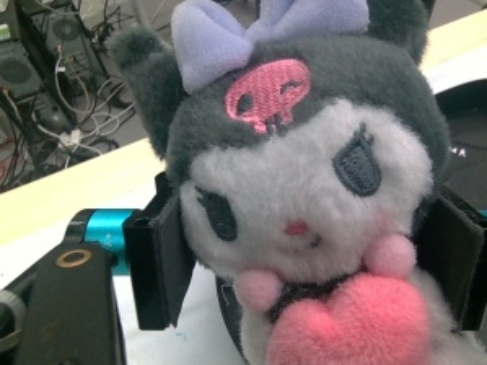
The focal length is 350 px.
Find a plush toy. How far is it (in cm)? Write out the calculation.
Pixel: (293, 121)
Edges: (184, 227), (441, 168)
Size in pixels = √((441 - 184)² + (227 - 168)²) = 264 px
Real size ≈ 6.1 cm
Depth = focal length · real size / size in pixels = 350 · 6.1 / 264 = 8.1 cm
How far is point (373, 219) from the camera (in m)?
0.075
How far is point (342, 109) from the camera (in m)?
0.074
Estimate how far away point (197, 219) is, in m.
0.082
